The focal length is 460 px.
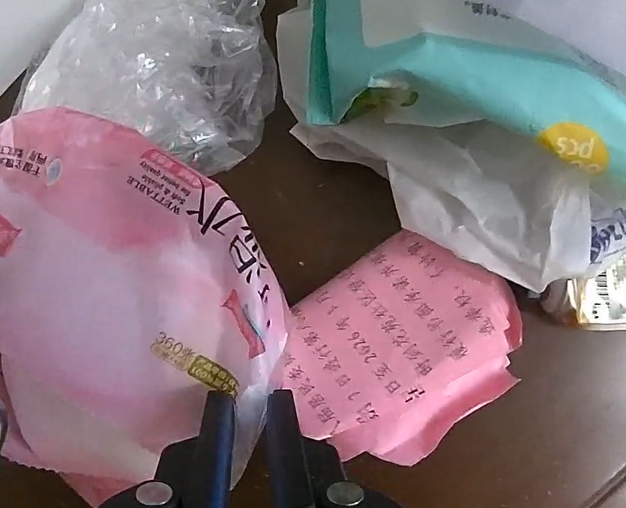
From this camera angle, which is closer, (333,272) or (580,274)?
(580,274)

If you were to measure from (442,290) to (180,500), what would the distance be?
3.81 inches

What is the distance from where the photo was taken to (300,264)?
16.7 cm

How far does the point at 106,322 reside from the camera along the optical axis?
11.9cm

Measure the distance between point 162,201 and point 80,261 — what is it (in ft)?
0.10

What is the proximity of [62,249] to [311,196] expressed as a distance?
0.295 ft

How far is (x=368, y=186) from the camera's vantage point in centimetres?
16.9

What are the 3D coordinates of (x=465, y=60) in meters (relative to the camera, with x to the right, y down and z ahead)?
(0.035, -0.043, 0.093)

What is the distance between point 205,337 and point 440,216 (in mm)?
75

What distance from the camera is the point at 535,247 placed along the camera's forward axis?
0.12 metres

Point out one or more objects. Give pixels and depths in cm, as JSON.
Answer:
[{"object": "pink wrapper", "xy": [110, 308], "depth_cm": 11.9}]

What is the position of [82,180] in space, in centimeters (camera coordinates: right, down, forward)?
(-6.5, -2.2, 11.9)

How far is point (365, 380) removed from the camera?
136 mm

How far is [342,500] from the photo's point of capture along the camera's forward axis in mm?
76

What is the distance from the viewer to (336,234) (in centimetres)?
16.7

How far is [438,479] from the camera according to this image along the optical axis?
0.469 feet
